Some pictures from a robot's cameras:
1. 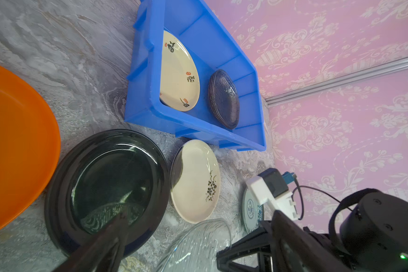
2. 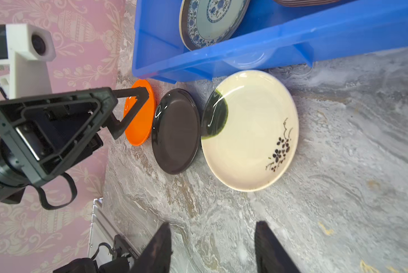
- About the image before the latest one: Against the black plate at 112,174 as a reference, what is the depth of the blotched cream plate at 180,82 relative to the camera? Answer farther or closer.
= farther
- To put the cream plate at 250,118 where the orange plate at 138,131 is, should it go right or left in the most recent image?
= left
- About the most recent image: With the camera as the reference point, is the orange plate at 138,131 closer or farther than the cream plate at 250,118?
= farther
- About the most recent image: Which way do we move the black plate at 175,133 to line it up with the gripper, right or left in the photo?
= right
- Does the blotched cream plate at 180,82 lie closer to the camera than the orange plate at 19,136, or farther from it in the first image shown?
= farther
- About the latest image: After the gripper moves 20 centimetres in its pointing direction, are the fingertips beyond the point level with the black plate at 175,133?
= No.
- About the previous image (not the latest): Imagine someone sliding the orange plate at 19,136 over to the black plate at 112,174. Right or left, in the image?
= right
